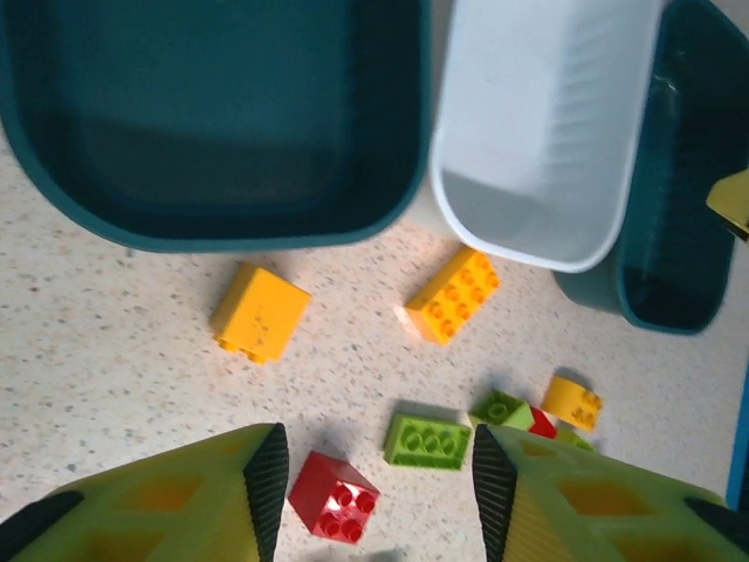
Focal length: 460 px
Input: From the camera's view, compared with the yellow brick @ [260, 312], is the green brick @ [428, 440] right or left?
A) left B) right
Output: B)
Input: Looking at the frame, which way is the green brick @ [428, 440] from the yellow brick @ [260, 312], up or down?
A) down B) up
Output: A)
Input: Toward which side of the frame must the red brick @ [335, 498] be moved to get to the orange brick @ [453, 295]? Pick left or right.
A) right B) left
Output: A)
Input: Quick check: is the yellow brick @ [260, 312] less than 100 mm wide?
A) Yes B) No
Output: A)
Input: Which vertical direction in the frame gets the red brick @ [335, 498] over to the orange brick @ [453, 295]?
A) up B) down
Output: A)
